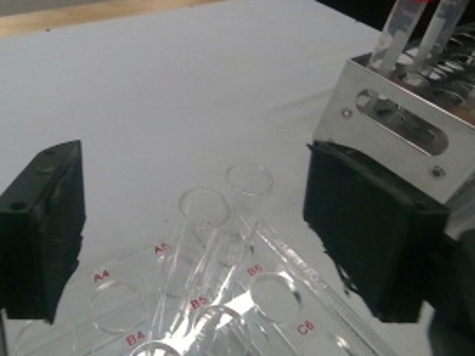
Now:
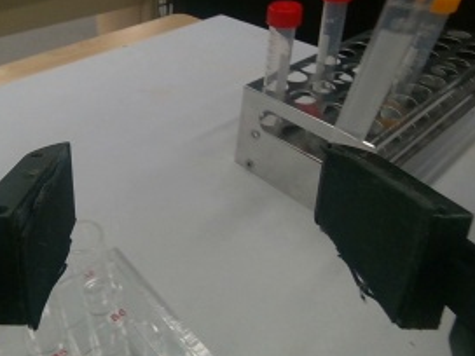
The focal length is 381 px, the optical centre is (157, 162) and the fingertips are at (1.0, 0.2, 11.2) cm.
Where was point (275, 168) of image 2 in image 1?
[364, 149]
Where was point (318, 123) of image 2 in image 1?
[431, 107]
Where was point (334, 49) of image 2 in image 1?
[445, 35]
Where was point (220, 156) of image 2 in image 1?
[297, 131]
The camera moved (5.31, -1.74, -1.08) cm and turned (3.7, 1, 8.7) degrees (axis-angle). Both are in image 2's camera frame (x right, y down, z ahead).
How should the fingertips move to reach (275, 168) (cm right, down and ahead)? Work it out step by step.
Same point in image 1: (364, 149)
Lens distortion: small
Corrected for the turn = (364, 149) rotated by (-3.7, -1, -8.7) degrees = (353, 143)
Shift in x = 353 - 275 = 78 px
Pixels from centre = 353 - 157 = 196 px
Depth = (focal length × move right - pixels from centre × move ahead) / shift = (381 × 5.31 - 196 × (-1.08)) / 78 = (2023.11 - (-211.68)) / 78 = 2234.79 / 78 = 28.7 cm
Right of the camera = (x - centre x) × depth / focal length = (275 - 157) × 28.7 / 381 = 8.9 cm
Down from the camera = (y - centre y) × depth / focal length = (168 - 162) × 28.7 / 381 = 0.5 cm
From the fingertips = (right, down, depth) - fingertips = (8.9, 0.5, 28.7) - (1.0, 0.2, 11.2) = (7.9, 0.3, 17.5) cm
Between the fingers? no
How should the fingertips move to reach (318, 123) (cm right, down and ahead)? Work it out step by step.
Same point in image 1: (431, 107)
Lens distortion: small
Corrected for the turn = (431, 107) rotated by (-3.7, -1, -8.7) degrees = (409, 93)
Shift in x = 409 - 318 = 91 px
Pixels from centre = 409 - 157 = 252 px
Depth = (focal length × move right - pixels from centre × move ahead) / shift = (381 × 5.31 - 252 × (-1.08)) / 91 = (2023.11 - (-272.16)) / 91 = 2295.27 / 91 = 25.2 cm
Right of the camera ≈ 10.8 cm
Down from the camera ≈ -2.6 cm
From the fingertips = (right, down, depth) - fingertips = (10.8, -2.6, 25.2) - (1.0, 0.2, 11.2) = (9.8, -2.8, 14.0) cm
Between the fingers? no
